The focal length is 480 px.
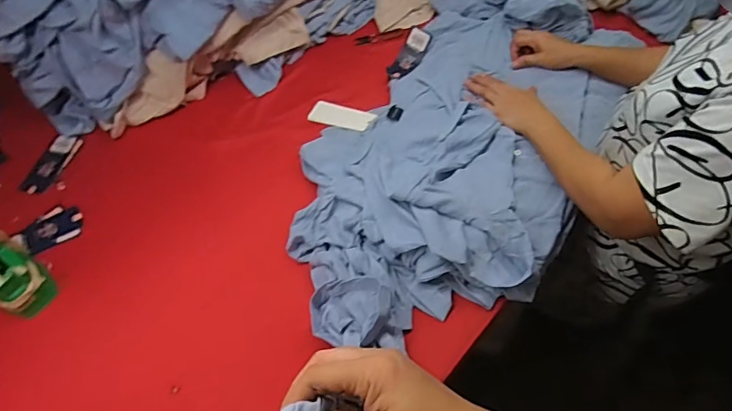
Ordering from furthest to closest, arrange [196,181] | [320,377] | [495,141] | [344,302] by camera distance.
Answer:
[196,181]
[495,141]
[344,302]
[320,377]

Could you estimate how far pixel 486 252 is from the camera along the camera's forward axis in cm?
66.5

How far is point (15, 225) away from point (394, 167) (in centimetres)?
62.5

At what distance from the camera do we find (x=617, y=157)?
0.65 meters

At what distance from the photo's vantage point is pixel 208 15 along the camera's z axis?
82.0 cm

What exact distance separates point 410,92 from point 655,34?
54.6cm

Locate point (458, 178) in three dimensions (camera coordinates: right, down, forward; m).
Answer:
(0.145, -0.041, 0.731)

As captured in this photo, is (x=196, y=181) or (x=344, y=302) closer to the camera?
(x=344, y=302)

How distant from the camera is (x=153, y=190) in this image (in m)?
0.84

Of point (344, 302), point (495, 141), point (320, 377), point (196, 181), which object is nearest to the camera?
point (320, 377)

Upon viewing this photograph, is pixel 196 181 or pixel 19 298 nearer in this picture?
pixel 19 298

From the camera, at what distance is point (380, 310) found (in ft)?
2.00

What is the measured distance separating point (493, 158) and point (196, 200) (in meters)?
0.49

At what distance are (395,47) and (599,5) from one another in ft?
1.42

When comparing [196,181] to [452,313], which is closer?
[452,313]

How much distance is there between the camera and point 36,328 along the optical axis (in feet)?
2.30

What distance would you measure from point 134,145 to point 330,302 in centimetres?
49.0

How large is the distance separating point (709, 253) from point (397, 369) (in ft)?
1.82

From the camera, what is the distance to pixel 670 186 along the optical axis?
50.0cm

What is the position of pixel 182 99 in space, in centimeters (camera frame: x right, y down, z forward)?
(-32.7, -19.0, 91.1)

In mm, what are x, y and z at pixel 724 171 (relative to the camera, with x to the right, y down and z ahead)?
(356, -34, 447)

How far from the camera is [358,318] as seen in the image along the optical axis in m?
0.63

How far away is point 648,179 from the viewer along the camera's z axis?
52.6 cm
